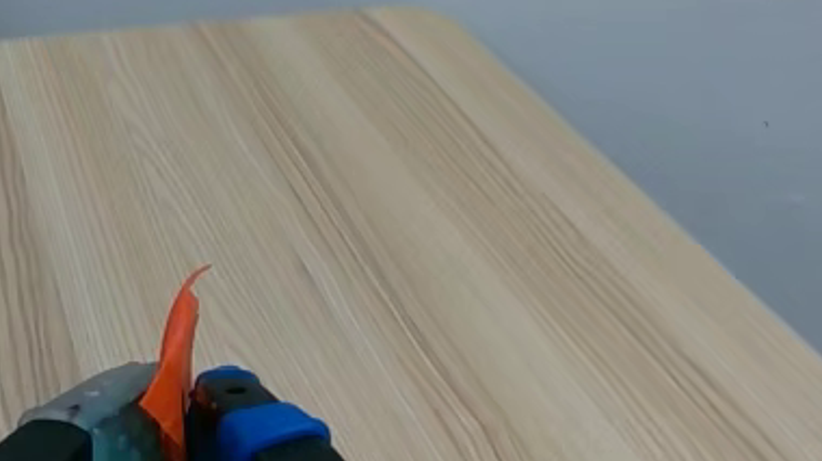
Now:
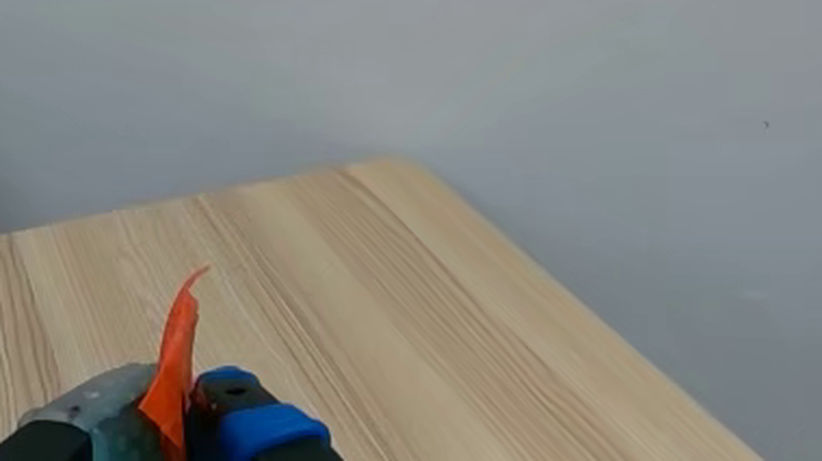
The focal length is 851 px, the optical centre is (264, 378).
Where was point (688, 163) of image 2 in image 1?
[746, 37]
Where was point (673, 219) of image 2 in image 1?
[719, 103]
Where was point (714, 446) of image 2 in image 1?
[760, 330]
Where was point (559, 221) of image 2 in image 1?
[594, 96]
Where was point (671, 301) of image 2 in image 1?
[702, 198]
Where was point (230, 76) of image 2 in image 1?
out of view
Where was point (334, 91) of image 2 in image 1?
out of view
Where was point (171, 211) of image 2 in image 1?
[169, 37]
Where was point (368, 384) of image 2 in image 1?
[379, 232]
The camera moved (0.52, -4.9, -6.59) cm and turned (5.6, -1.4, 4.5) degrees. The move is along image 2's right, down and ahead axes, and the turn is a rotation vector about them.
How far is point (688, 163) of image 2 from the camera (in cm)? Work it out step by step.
In image 1: (746, 37)
Lens distortion: too large to triangulate
Depth ≈ 79.4 cm
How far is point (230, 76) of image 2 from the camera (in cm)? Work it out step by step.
In image 1: out of view, so can't triangulate
Depth ≈ 81.1 cm
